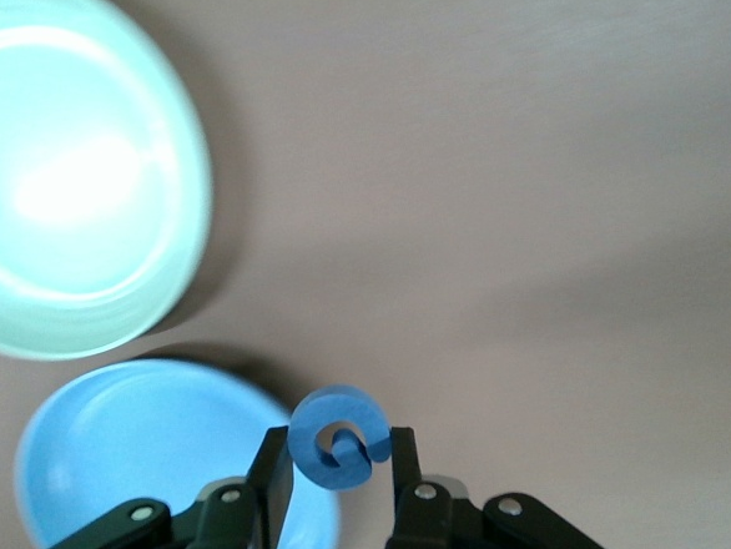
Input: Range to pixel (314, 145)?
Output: 0.257 metres
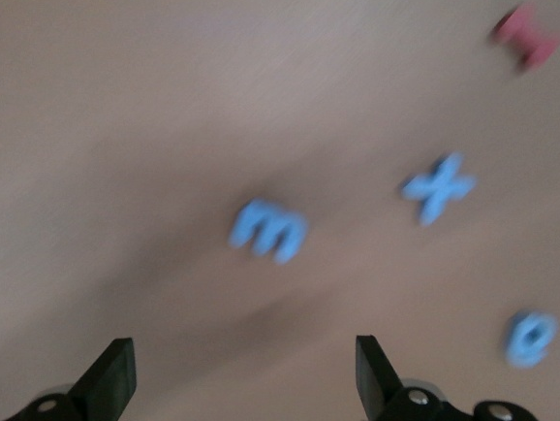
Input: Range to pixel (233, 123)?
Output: 0.206 metres
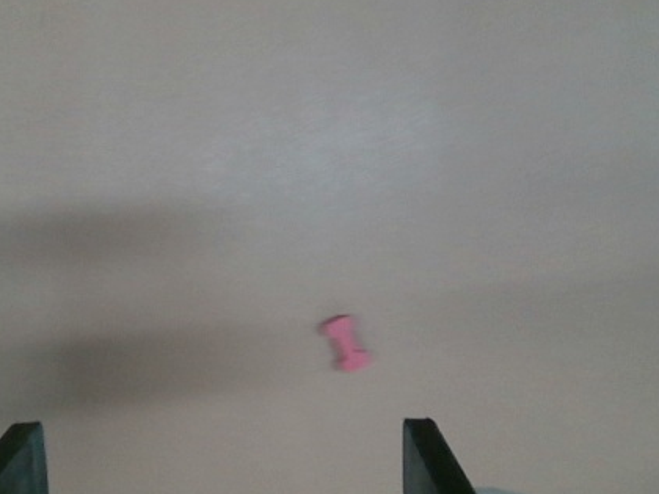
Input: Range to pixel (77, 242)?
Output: 0.323 metres
